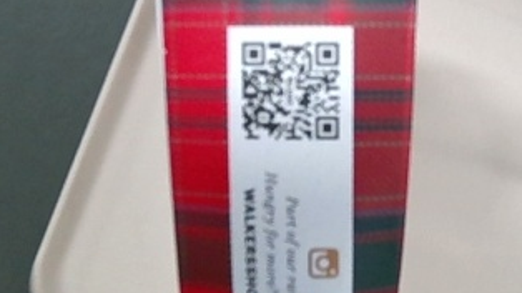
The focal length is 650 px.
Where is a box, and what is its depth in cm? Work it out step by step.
Pixel: (288, 172)
Endpoints: (175, 207), (404, 207)
Span in pixels = 404 - 175 = 229 px
Physical span ~ 3.7 cm
Depth = focal length * physical span / span in pixels = 650 * 3.7 / 229 = 10.5 cm
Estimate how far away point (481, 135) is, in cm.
31.2
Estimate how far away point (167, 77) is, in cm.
10.1
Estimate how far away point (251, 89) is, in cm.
10.0
